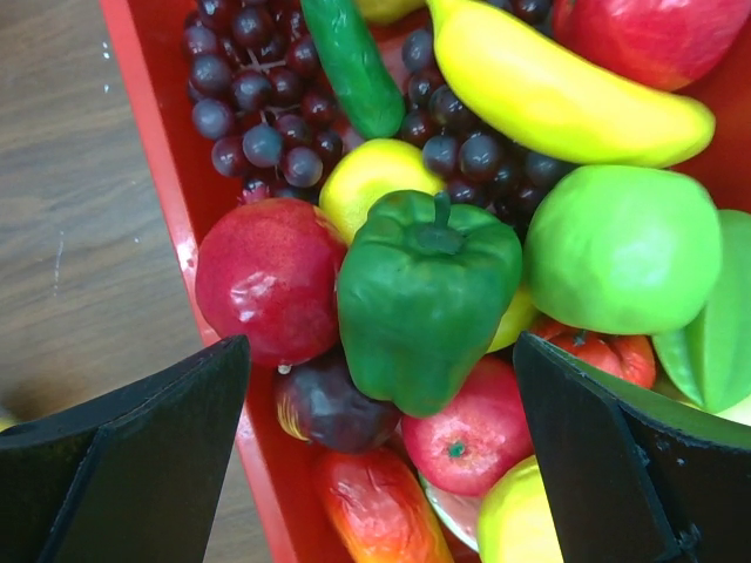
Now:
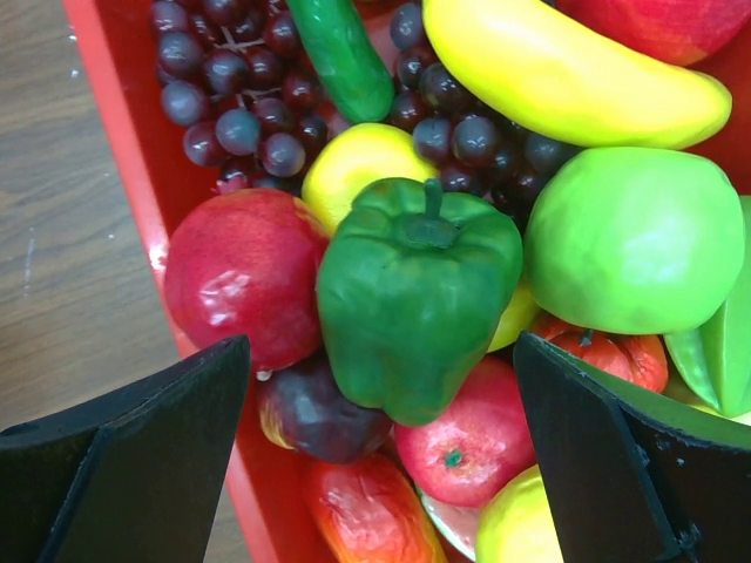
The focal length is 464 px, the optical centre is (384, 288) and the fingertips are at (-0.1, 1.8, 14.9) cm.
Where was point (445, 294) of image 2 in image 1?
[453, 295]
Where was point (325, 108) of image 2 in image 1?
[340, 124]
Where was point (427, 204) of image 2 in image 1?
[437, 214]
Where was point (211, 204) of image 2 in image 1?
[239, 212]
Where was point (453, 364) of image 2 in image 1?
[459, 357]
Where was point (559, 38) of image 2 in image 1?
[555, 68]
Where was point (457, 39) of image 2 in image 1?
[464, 67]
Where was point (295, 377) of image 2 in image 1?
[311, 372]
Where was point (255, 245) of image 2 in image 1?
[280, 250]
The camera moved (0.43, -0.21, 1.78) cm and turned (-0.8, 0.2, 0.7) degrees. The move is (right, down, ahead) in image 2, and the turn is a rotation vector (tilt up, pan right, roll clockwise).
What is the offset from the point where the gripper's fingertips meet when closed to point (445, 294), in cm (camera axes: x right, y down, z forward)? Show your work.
Match in image 1: (453, 295)
Lens distortion: small
Without the rotation = (453, 295) rotated by (0.8, -0.2, -0.7) degrees = (451, 288)
Shift in x = 451 - 445 = 6 px, too small to triangulate
Estimated depth ≈ 14.3 cm
Right of the camera = (x - centre x) × depth / focal length = (445 - 384) × 14.3 / 464 = 1.9 cm
Down from the camera = (y - centre y) × depth / focal length = (294 - 288) × 14.3 / 464 = 0.2 cm
From the fingertips = (right, down, depth) - fingertips = (1.9, 0.2, 14.3) - (-0.1, 1.8, 14.9) = (2.0, -1.6, -0.6) cm
Between the fingers? maybe
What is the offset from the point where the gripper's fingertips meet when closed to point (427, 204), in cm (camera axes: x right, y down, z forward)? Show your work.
Match in image 1: (437, 214)
Lens distortion: small
Without the rotation = (437, 214) rotated by (0.8, -0.2, -0.7) degrees = (435, 207)
Shift in x = 435 - 427 = 8 px, too small to triangulate
Estimated depth ≈ 15.8 cm
Right of the camera = (x - centre x) × depth / focal length = (427 - 384) × 15.8 / 464 = 1.5 cm
Down from the camera = (y - centre y) × depth / focal length = (204 - 288) × 15.8 / 464 = -2.9 cm
From the fingertips = (right, down, depth) - fingertips = (1.5, -2.9, 15.8) - (-0.1, 1.8, 14.9) = (1.6, -4.7, 0.9) cm
Between the fingers? no
